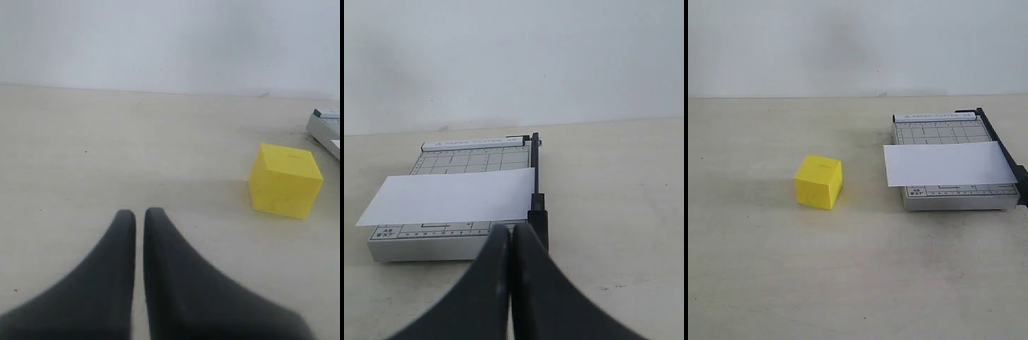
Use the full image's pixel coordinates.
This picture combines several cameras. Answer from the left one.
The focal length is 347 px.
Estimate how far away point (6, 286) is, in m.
0.296
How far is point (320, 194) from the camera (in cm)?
46.9
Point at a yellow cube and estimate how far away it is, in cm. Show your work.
Pixel: (284, 180)
Edge pixels: (249, 174), (320, 188)
Span in pixels = sqrt((320 - 249)^2 + (188 - 174)^2) = 72 px
Physical span ≈ 8.5 cm
Distance from the camera = focal length * physical span / span in pixels = 347 * 8.5 / 72 = 41.0 cm
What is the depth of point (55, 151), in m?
0.476
